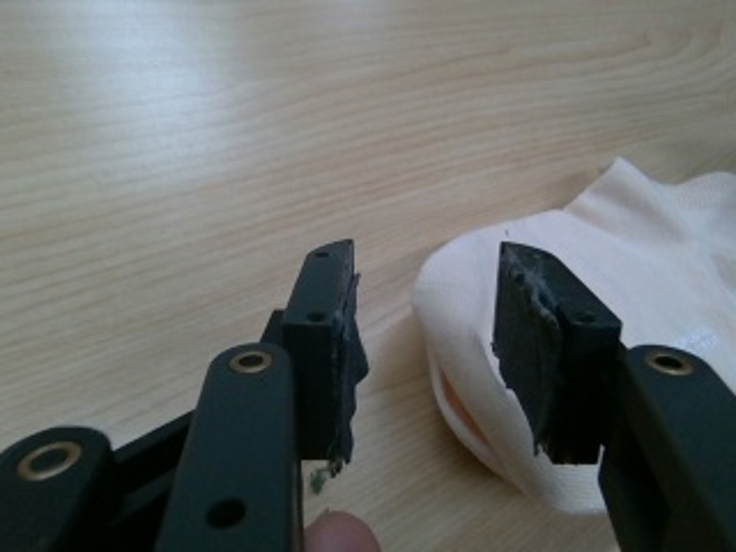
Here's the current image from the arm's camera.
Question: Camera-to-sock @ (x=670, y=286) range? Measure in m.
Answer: 0.169 metres

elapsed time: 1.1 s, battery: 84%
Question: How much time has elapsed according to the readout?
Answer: 1.1 s

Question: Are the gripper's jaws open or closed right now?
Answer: The gripper is open.

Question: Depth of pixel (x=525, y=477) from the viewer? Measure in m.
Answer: 0.096 metres

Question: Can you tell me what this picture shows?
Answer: A black two-jawed gripper is held over a light wood-grain surface with a pale piece of fabric lying on the right, and a fingertip peeks in at the bottom.

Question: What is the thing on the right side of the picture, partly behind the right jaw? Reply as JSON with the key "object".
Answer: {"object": "pale cream-pink piece of fabric, possibly a sock"}

